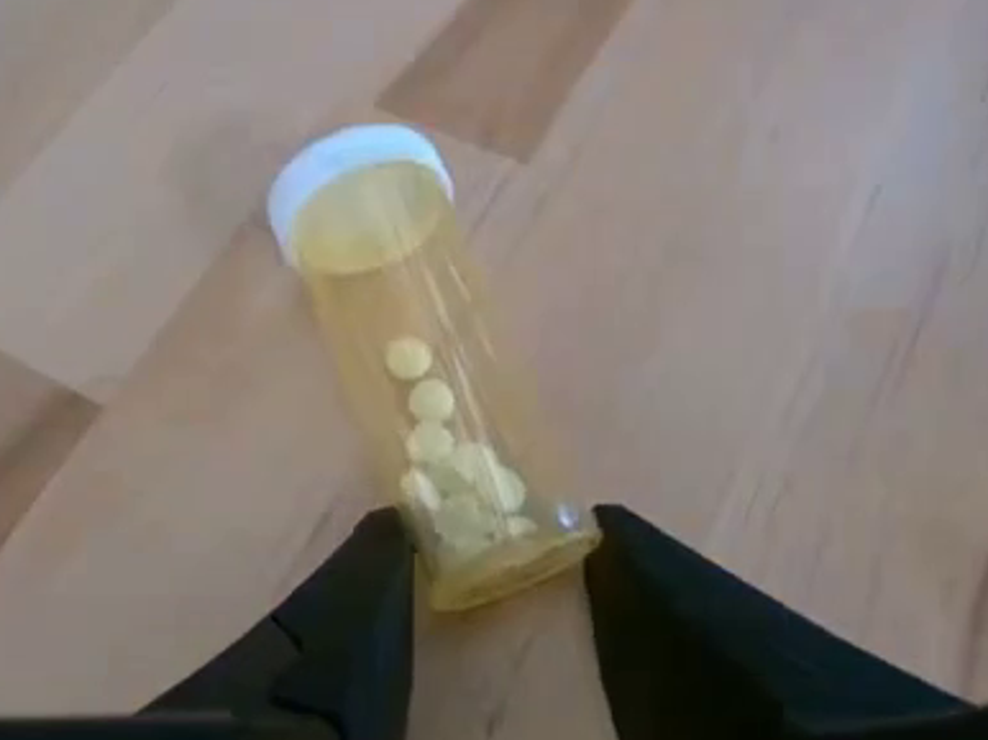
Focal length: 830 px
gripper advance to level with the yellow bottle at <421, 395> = 1.9cm
